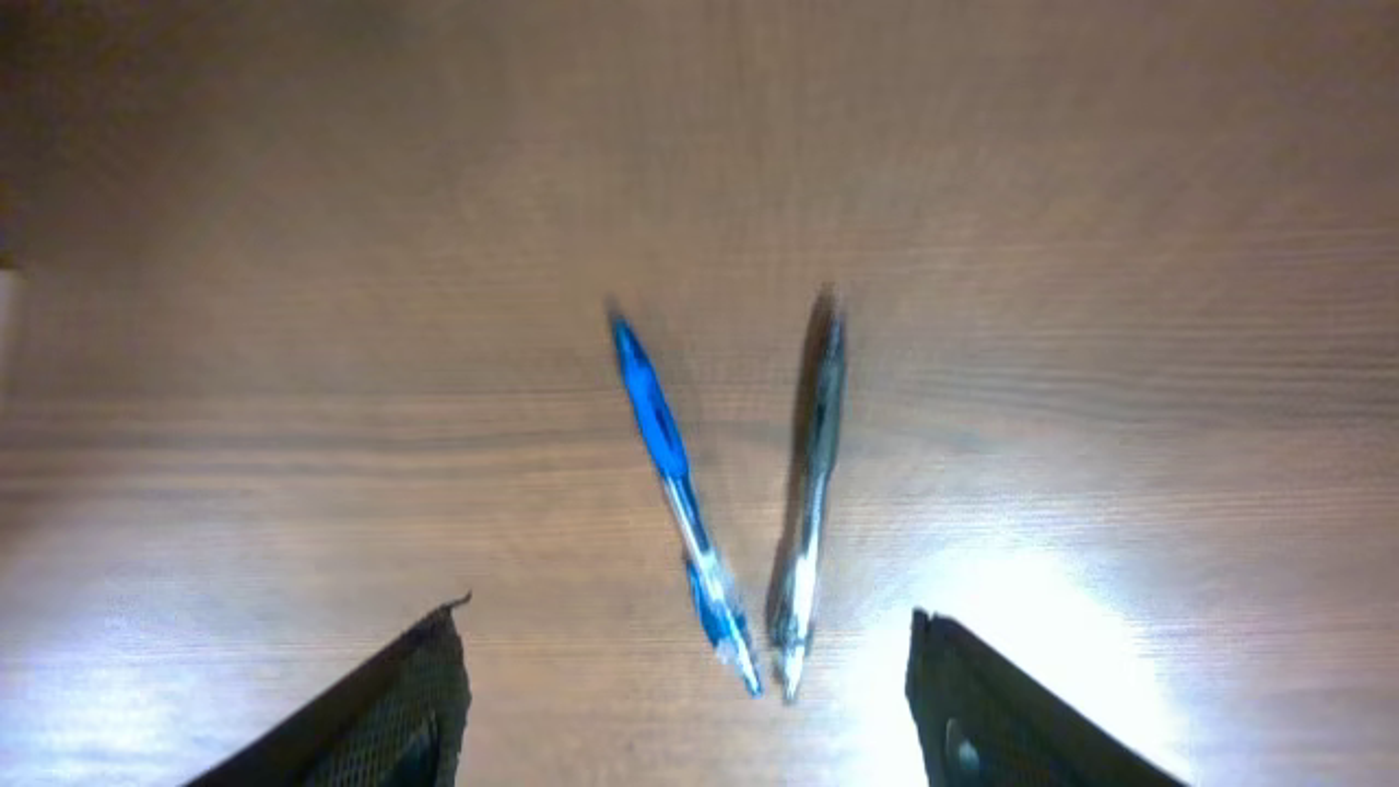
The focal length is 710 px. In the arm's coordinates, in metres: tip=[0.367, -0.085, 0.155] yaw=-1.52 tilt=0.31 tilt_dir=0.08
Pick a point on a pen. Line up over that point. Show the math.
Pen: pixel (711, 582)
Going straight down, the gripper lands at: (699, 436)
Error right in the picture ≈ 0.004 m
Error up in the picture ≈ -0.053 m
Picture right, in the arm's axes = (cos(yaw), sin(yaw)) = (cos(-1.52), sin(-1.52)) = (0.051, -0.999)
Picture up, in the arm's axes = (-sin(yaw), cos(yaw)) = (0.999, 0.051)
Move = error right * picture right + error up * picture up = 0.004 * (0.051, -0.999) + (-0.053) * (0.999, 0.051) = (-0.053, -0.007) m
Target = tip + move = (0.367, -0.085) + (-0.053, -0.007) = (0.314, -0.092) m
Distance to move = sqrt((-0.053)^2 + (-0.007)^2) = 0.053 m
Lined up before moving (within 0.02 m)? 0.053 >= 0.02, so no
